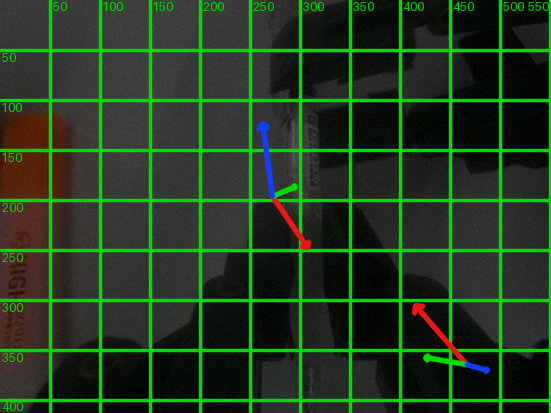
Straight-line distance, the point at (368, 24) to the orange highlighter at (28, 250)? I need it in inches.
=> A straight line from the point at (368, 24) to the orange highlighter at (28, 250) would be 6 inches long.
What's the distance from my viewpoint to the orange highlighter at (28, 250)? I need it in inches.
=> The camera is separated from the orange highlighter at (28, 250) by 6 inches.
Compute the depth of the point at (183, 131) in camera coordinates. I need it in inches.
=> The estimated depth of the point at (183, 131) from the camera is 7 inches.
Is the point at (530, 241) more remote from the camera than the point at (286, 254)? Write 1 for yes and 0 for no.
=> 1
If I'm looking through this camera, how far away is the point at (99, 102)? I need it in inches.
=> The distance between the lens and the point at (99, 102) is 7 inches.
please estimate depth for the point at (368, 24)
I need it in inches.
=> The point at (368, 24) lies at roughly 3 inches from the camera.
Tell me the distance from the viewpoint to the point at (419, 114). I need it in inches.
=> Measured from the camera, the point at (419, 114) is 5 inches away.
